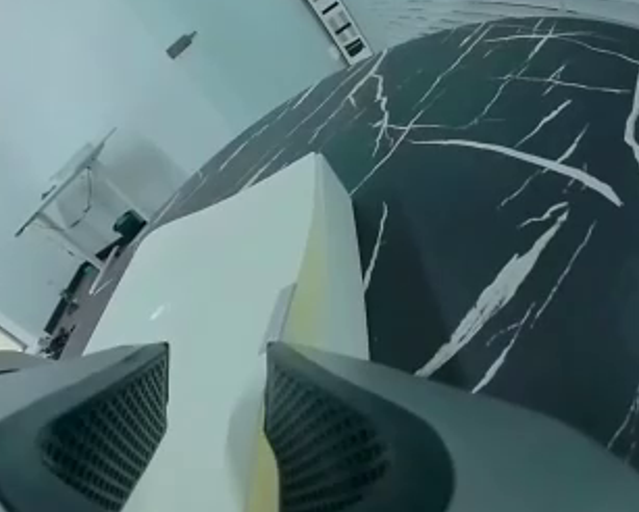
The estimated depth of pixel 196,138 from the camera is 203.5 centimetres.
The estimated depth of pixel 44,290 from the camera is 227.8 centimetres.
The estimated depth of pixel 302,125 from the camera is 44.9 centimetres.
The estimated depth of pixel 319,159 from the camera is 24.8 centimetres.
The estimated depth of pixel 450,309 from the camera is 18.6 centimetres.
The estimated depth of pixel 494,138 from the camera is 24.0 centimetres.
